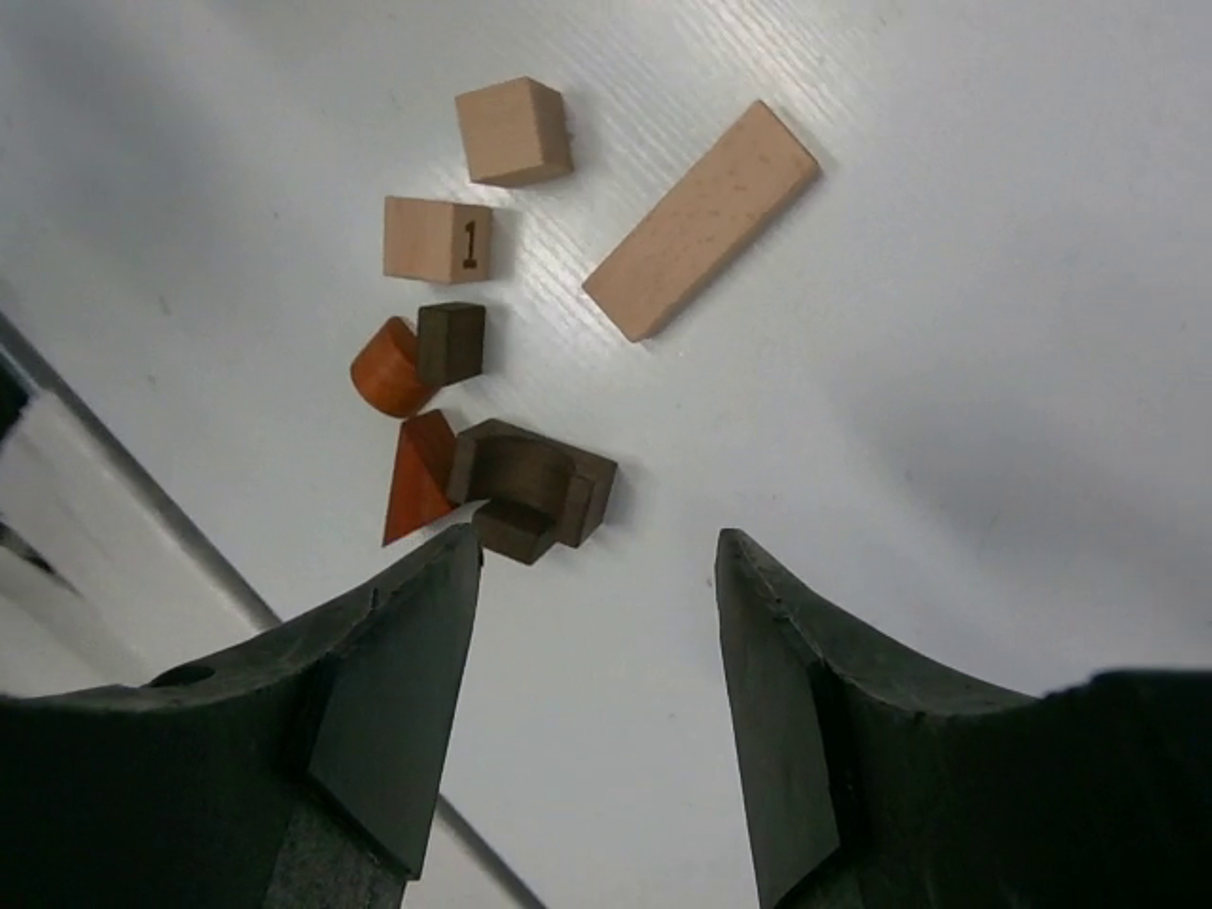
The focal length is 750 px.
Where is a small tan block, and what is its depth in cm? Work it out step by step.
Position in the image: (436, 241)
Edge pixels: (385, 238), (489, 244)
Apparent span = sqrt((489 - 385)^2 + (244 - 238)^2) = 104 px
Actual span: about 3.9 cm
Distance = focal length * actual span / apparent span = 750 * 3.9 / 104 = 28.1 cm
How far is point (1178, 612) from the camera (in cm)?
25.7
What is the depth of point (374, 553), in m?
0.358
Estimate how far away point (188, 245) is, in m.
0.346
